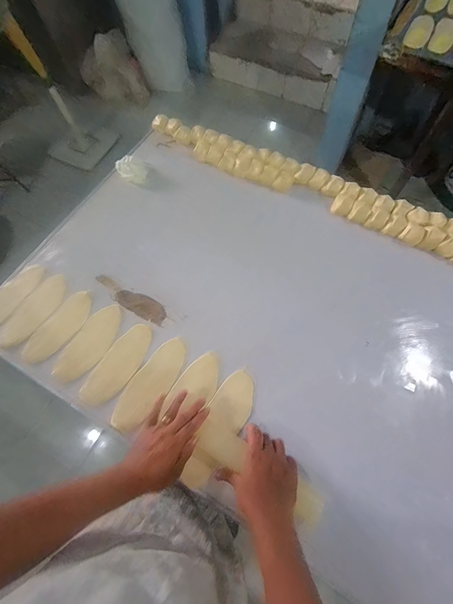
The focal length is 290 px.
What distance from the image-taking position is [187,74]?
7.086 ft

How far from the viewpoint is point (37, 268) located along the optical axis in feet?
2.292

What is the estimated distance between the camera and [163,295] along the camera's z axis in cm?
71.3

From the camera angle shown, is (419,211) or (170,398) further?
(419,211)

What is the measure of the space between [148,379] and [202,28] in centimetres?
248.3

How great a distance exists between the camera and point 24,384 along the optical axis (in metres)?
1.524

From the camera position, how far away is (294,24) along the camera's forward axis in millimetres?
1985

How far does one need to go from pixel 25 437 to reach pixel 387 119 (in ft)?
8.940

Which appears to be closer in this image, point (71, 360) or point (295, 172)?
point (71, 360)

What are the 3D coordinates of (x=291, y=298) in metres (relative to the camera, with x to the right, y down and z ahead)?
(0.157, -0.009, 0.701)

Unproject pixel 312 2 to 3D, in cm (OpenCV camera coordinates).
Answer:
(56.0, -194.7, 187.6)

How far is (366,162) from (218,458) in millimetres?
2188

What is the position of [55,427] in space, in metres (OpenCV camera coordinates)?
(-0.843, 0.623, 1.425)

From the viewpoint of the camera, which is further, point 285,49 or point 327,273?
point 285,49

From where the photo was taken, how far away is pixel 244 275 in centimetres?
72.9

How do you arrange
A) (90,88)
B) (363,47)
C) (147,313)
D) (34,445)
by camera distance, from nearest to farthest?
1. (147,313)
2. (363,47)
3. (34,445)
4. (90,88)

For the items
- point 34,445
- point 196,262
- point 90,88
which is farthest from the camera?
point 90,88

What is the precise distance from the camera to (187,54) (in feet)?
6.793

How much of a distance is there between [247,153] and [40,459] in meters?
1.576

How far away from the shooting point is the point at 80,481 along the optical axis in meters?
0.406

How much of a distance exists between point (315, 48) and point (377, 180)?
98.4cm

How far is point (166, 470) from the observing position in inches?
17.89

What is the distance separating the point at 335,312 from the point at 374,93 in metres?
1.788
